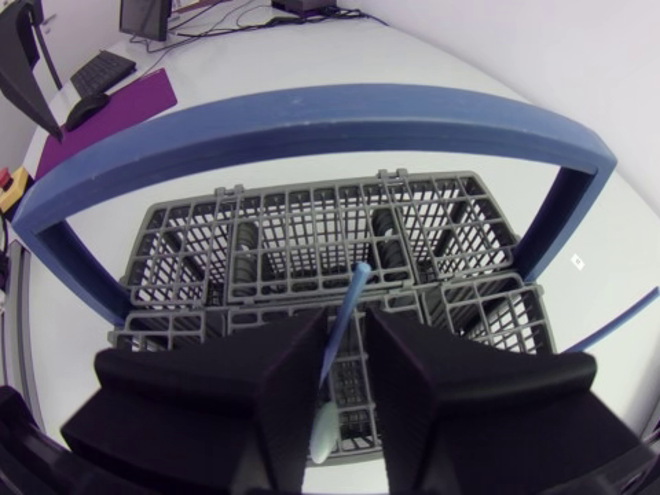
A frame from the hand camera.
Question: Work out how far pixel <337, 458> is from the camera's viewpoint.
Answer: 10.4 cm

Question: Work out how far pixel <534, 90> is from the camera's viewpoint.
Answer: 44.4 cm

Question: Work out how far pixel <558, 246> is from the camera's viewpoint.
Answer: 11.7 cm

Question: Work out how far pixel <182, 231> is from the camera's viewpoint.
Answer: 16.8 cm

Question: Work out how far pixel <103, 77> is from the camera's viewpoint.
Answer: 57.7 cm

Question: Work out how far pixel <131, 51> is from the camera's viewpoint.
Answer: 74.0 cm

